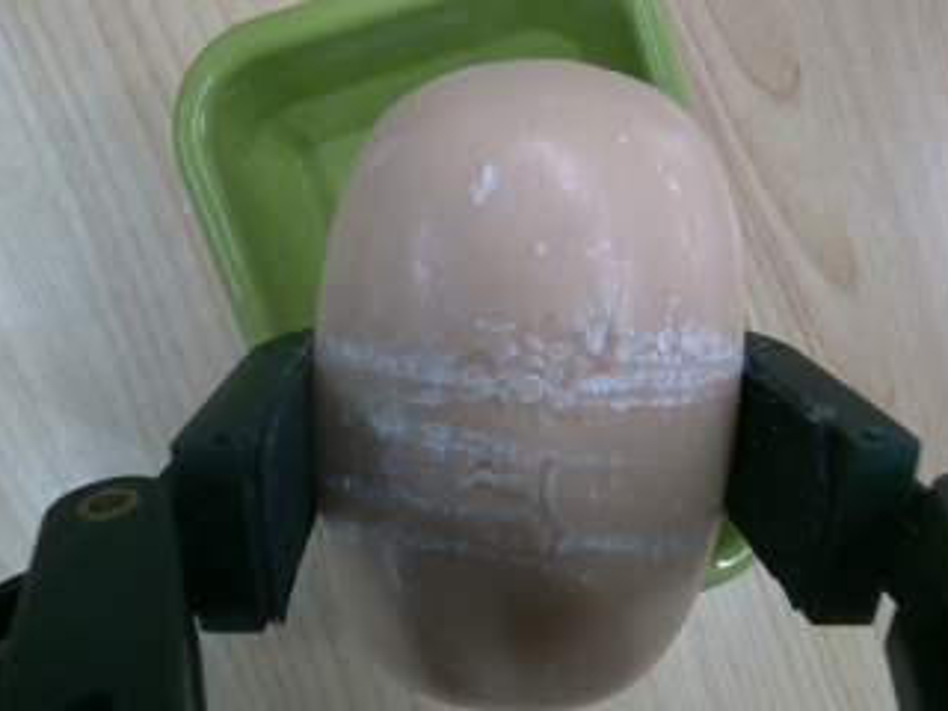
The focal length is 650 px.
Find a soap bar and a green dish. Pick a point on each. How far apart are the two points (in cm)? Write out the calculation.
Soap bar: pixel (528, 321), depth ≈ 7.3 cm
Green dish: pixel (294, 81), depth ≈ 12.4 cm
Difference in the image plane ≈ 6.4 cm
Depth difference = 12.4 - 7.3 = 5.1 cm
Total distance = √(difference in the image plane² + depth difference²) = √(6.4² + 5.1²) = 8.2 cm
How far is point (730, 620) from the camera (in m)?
0.168
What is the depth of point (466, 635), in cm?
8.3
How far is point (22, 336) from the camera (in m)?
0.146
